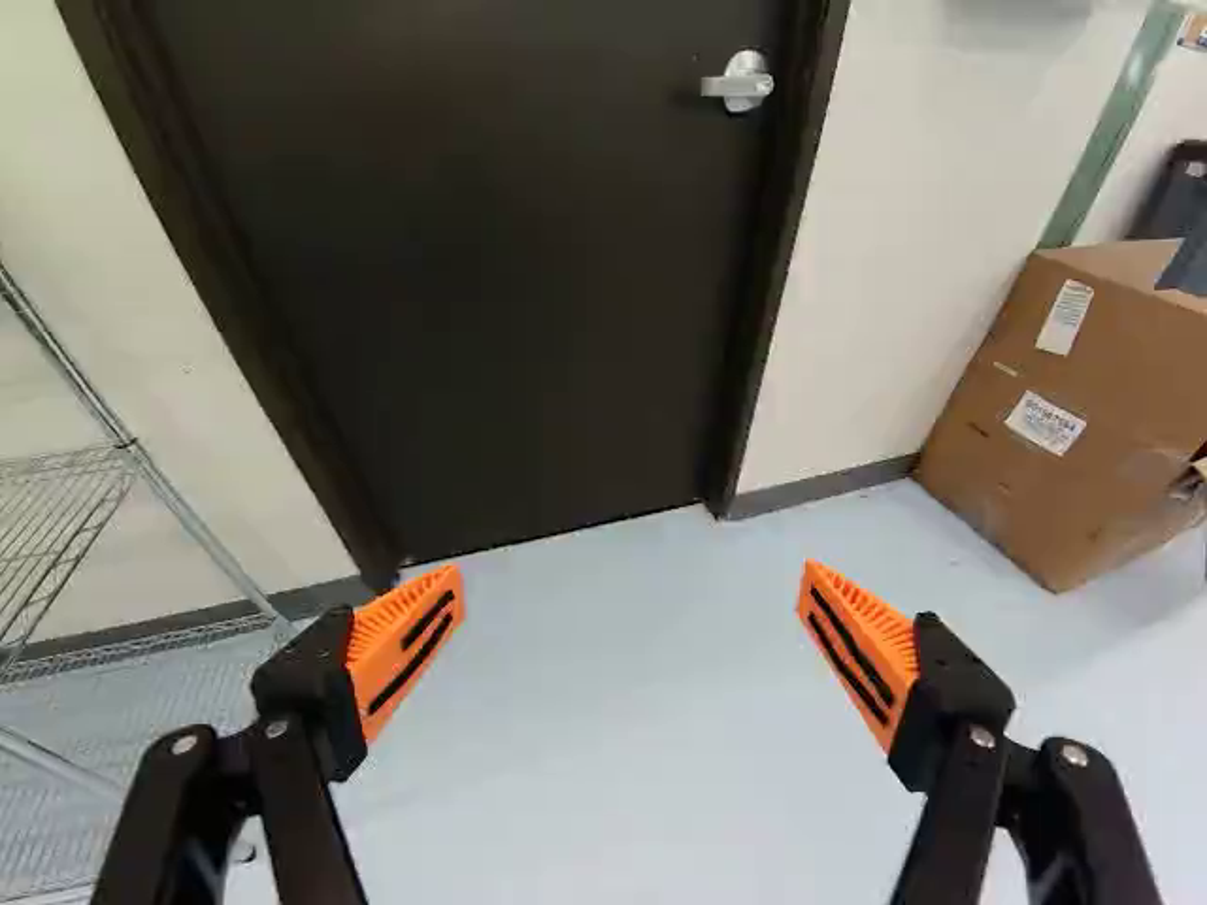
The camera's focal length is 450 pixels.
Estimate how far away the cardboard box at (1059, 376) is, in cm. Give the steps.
Physical size: about 84.3 cm
Endpoints: (1059, 249), (1059, 591)
Size in pixels = 591 - 249 = 342 px
Distance from the camera = focal length * physical size / size in pixels = 450 * 84.3 / 342 = 110.9 cm
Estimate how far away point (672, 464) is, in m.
1.276
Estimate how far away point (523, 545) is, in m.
1.264
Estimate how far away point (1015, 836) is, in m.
0.106
